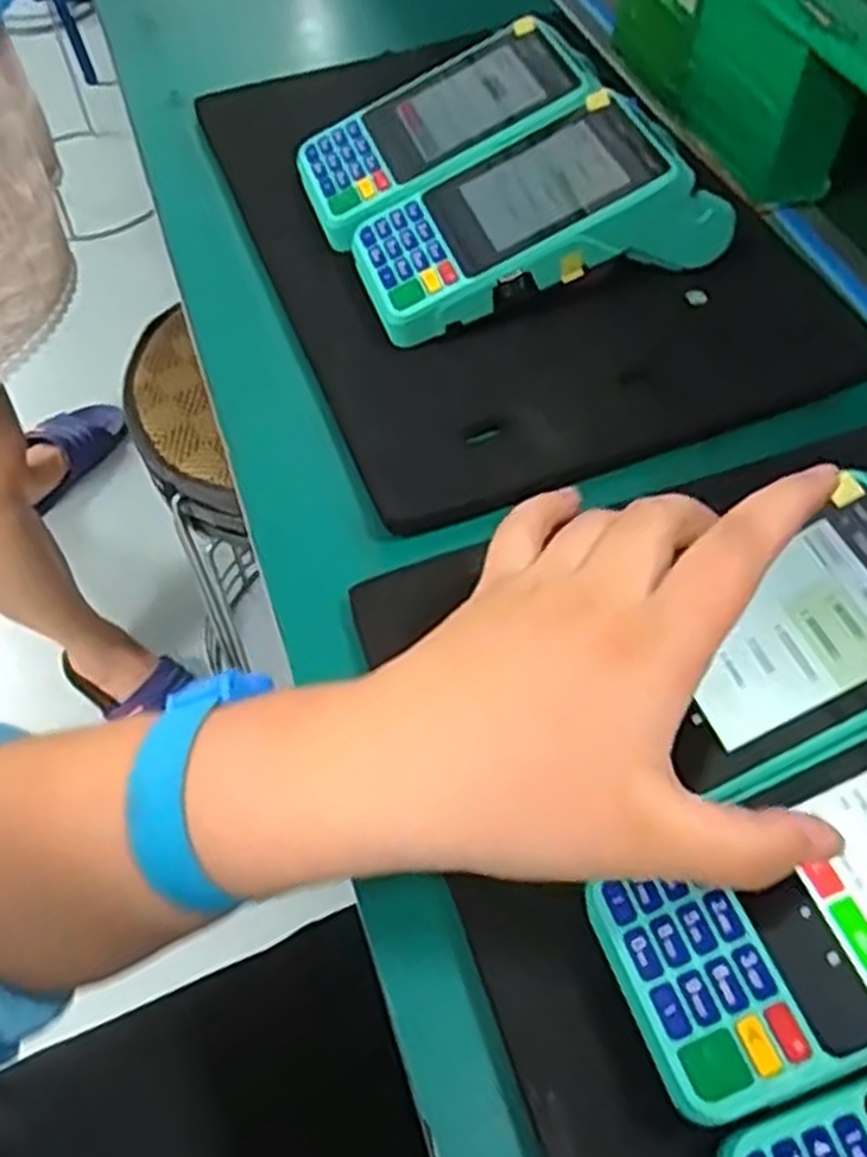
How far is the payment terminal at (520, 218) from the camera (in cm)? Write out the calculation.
Endpoints: (377, 317), (686, 162)
Actual size ≈ 16.4 cm
Apparent size = √((686 − 377)² + (317 − 162)²) = 346 px
Focal length ≈ 900 px
Distance from the camera = focal length × actual size ÷ apparent size = 900 × 16.4 ÷ 346 = 42.7 cm
